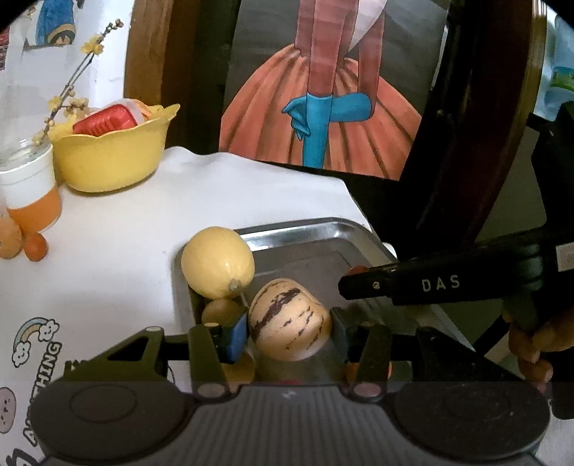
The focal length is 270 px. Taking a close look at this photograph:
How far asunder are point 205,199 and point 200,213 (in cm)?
3.4

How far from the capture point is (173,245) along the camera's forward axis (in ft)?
0.830

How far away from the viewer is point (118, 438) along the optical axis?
36 mm

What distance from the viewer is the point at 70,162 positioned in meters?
0.234

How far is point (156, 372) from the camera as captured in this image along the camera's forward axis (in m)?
0.066

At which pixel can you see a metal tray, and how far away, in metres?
(305, 229), 0.283 metres

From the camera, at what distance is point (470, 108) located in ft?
2.026

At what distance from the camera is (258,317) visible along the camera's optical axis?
0.432 feet

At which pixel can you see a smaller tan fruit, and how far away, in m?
[221,312], 0.167 m

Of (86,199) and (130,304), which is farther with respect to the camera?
(86,199)

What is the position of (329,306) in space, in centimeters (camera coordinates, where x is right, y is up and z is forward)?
(3.4, -4.8, 21.9)

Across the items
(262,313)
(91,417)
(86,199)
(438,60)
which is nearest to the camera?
(91,417)

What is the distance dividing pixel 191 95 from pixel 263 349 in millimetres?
675

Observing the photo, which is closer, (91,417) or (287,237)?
(91,417)

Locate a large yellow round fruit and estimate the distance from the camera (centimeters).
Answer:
(217, 261), 18.2 centimeters

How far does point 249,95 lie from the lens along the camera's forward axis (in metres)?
0.601

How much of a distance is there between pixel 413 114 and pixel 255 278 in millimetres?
769

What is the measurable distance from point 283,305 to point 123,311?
140 millimetres

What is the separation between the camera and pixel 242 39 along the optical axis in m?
0.498

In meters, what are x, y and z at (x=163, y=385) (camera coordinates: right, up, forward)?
(-0.033, -0.036, 0.058)
